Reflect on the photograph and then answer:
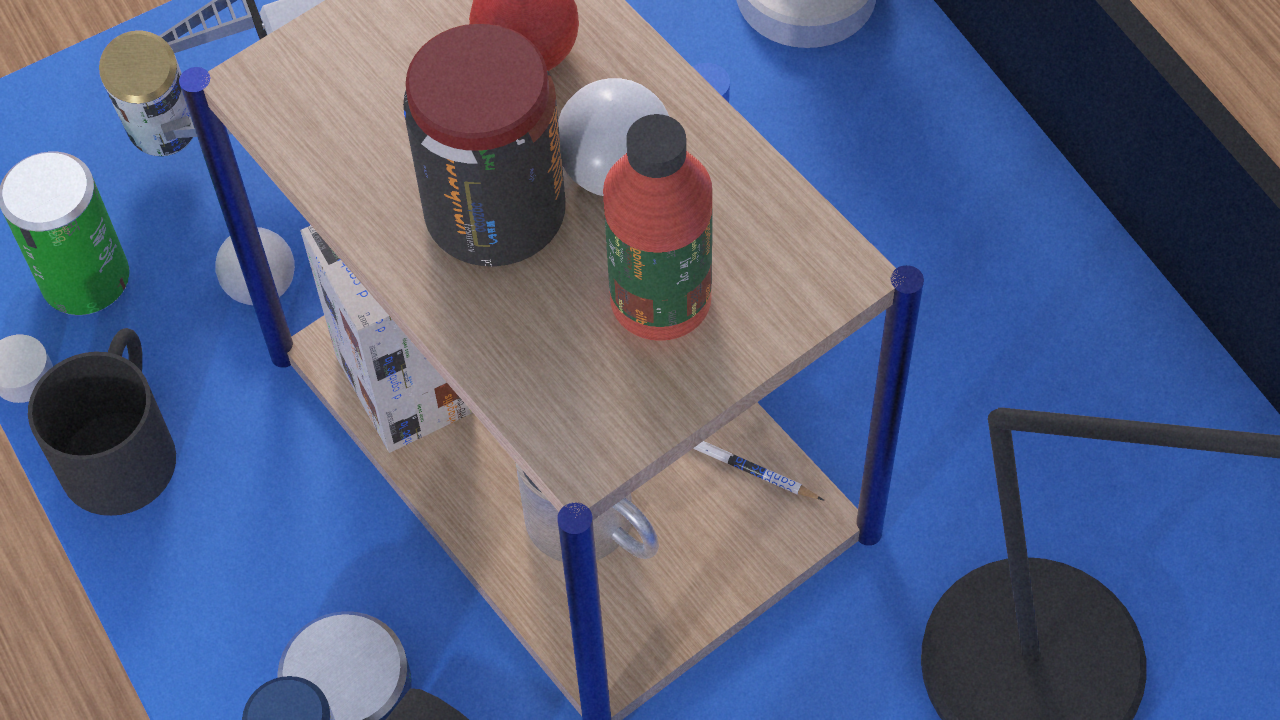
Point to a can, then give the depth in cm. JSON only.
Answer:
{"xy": [350, 664], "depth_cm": 147.7}

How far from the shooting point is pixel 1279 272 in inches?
59.09

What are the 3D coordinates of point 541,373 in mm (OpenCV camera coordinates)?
(-54, 7, 1239)

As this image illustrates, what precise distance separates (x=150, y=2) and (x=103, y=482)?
1.494 m

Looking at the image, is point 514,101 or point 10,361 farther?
point 10,361

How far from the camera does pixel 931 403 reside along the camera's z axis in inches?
63.08

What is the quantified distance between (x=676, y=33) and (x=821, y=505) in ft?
1.414

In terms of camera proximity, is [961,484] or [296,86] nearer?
[296,86]

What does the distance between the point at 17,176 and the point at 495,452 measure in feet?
1.257

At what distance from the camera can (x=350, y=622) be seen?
4.892ft

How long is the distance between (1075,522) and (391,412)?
475 mm

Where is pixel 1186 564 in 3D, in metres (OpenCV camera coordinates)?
(0.372, 0.139, 1.536)

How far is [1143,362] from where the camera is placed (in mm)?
1615

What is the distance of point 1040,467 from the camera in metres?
1.575

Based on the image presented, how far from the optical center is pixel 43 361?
1.610 metres

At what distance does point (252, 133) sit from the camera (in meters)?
1.323

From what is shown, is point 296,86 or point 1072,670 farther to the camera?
point 1072,670

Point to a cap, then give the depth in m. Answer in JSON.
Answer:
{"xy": [21, 366], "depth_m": 1.608}

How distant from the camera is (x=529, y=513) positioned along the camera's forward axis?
4.903 feet
